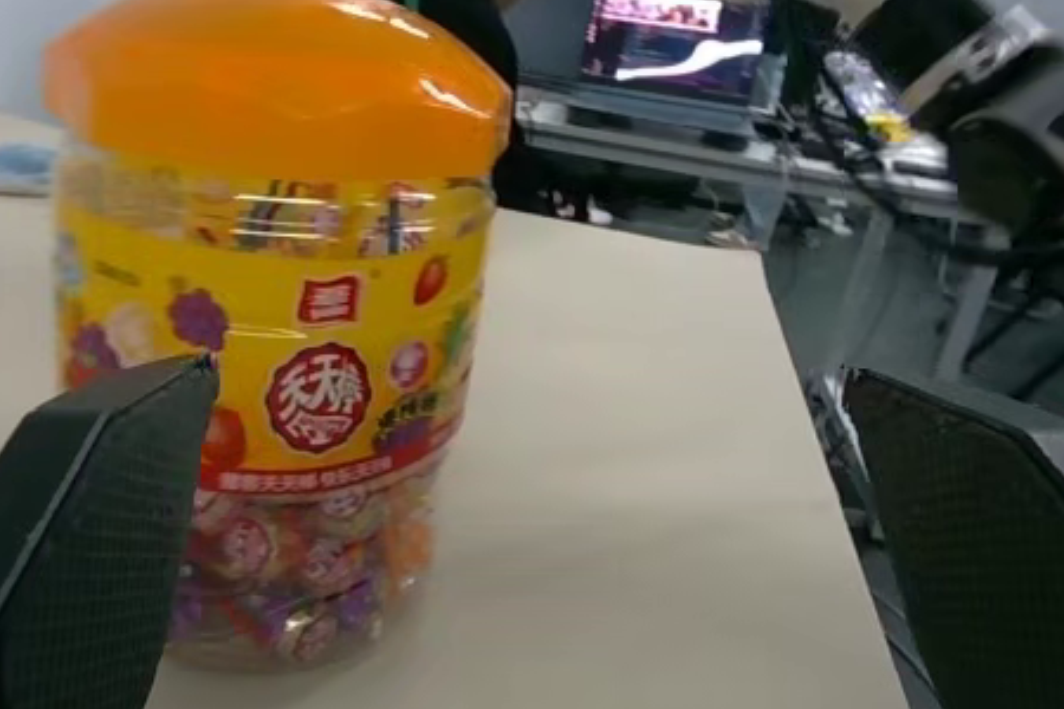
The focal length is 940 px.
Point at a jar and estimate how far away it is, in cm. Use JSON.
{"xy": [275, 306], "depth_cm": 25.6}
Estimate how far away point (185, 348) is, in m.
0.263
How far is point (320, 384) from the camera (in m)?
0.267
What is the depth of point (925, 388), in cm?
8.9
